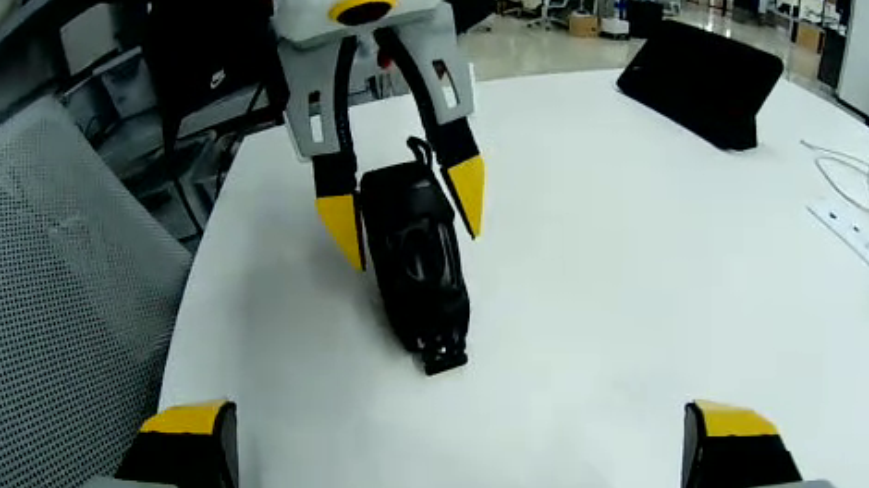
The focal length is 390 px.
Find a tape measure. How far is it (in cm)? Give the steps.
Pixel: (416, 261)
Edges: (398, 165), (437, 373)
Size in the image = √((437 - 398)² + (373 - 165)²) = 212 px
Physical size ≈ 11.0 cm
Depth = focal length × physical size / size in the image = 390 × 11.0 / 212 = 20.2 cm
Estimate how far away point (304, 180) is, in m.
0.390
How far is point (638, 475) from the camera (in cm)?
14.0
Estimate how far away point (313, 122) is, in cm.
19.3
